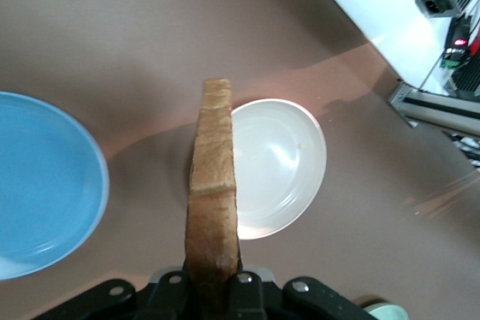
A gripper closing on the bread at (211, 243) needs an opening of about 19 millimeters.
The distance of the glossy plate at (34, 173) from the bread at (211, 243) is about 307 millimeters.
The distance between the lens and the bread at (211, 243) is 125 millimeters.
